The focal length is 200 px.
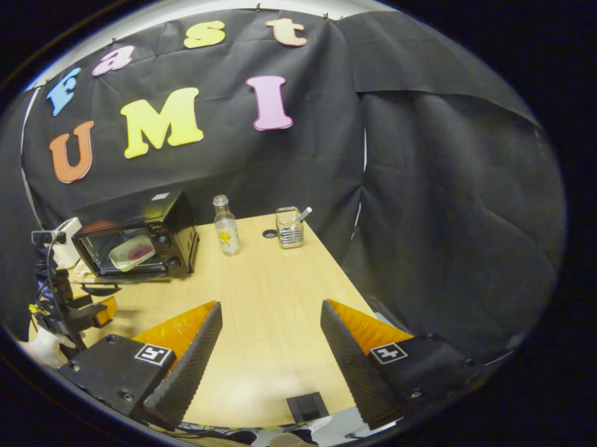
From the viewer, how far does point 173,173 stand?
0.661 m

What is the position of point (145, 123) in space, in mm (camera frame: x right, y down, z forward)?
(-593, -483, 528)

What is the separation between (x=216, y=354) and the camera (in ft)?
0.862

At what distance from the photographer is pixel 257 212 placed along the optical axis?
0.848 m

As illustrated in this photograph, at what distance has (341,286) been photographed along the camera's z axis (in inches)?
17.34

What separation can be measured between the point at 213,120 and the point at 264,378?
0.902m

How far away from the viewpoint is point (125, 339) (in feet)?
0.170

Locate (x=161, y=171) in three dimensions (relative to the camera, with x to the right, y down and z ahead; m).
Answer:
(-0.541, -0.250, 0.638)

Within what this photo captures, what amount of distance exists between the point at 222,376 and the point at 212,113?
0.914 metres

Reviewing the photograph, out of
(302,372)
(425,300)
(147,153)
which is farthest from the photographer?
(425,300)

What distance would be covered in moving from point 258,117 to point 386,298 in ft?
3.851

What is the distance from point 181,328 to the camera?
88 millimetres

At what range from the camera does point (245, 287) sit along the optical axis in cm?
43.4

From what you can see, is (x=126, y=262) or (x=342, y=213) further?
(x=342, y=213)

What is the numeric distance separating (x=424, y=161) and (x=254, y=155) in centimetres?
68.6

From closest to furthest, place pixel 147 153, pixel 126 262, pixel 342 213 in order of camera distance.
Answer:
pixel 126 262 → pixel 147 153 → pixel 342 213

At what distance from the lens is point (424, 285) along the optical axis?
2.395 ft

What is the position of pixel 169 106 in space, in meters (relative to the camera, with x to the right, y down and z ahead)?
(-0.490, -0.554, 0.540)

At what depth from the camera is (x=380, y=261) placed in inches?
38.10

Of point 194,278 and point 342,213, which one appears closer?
point 194,278

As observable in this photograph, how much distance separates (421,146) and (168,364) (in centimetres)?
88.9

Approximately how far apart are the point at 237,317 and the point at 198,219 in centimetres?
57.1

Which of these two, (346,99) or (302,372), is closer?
(302,372)
